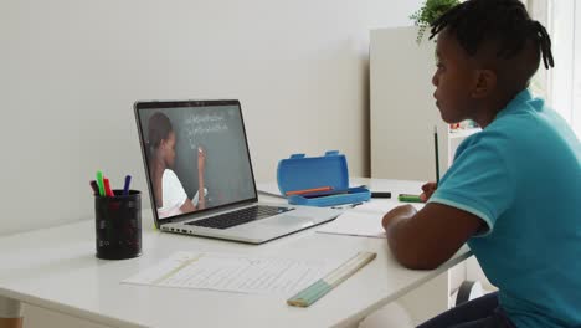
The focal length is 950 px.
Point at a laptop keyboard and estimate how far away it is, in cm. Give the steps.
Position in the image: (240, 216)
Edges: (186, 224), (293, 209)
Apparent span = √((293 - 186)² + (224 - 209)²) = 108 px
True span ≈ 16.9 cm
Depth = focal length · true span / apparent span = 950 · 16.9 / 108 = 148.7 cm
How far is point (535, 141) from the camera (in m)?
1.185
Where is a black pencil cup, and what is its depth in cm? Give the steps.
Position in the image: (118, 225)
Edges: (117, 259), (119, 190)
Apparent span = √((119 - 117)² + (259 - 190)²) = 69 px
True span ≈ 9.0 cm
Depth = focal length · true span / apparent span = 950 · 9.0 / 69 = 123.9 cm
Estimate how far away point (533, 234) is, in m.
1.179
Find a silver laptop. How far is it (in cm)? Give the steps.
Position in the image: (209, 173)
Edges: (134, 106), (283, 235)
Apparent span = √((283 - 134)² + (235 - 106)²) = 197 px
True span ≈ 31.3 cm
Depth = focal length · true span / apparent span = 950 · 31.3 / 197 = 150.9 cm
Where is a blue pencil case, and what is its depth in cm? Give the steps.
Position in the image: (318, 180)
Edges: (277, 173), (370, 193)
Apparent span = √((370 - 277)² + (193 - 173)²) = 95 px
True span ≈ 17.1 cm
Depth = focal length · true span / apparent span = 950 · 17.1 / 95 = 171.0 cm
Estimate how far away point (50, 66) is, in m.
1.466
